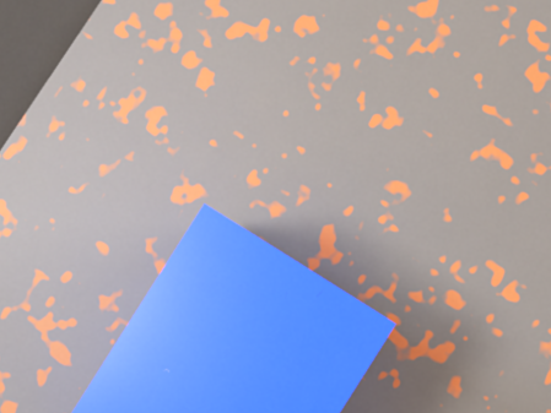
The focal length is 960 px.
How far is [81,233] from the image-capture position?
278mm

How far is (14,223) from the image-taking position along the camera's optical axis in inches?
10.98

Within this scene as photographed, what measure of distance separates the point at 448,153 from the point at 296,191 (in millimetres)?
44

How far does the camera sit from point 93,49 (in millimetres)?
282

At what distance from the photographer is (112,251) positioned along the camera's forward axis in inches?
10.92

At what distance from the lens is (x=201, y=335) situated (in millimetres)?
200

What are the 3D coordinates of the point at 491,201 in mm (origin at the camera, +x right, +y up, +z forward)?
(61, 1, 275)

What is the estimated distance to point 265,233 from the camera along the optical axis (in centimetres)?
27.6

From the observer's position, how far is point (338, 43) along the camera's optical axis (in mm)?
280

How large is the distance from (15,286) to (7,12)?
8.3cm

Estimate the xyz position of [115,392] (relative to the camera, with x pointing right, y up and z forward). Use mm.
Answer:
(-34, -39, 200)

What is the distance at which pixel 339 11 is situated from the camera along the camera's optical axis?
0.281 meters

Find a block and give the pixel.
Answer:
(210,389)
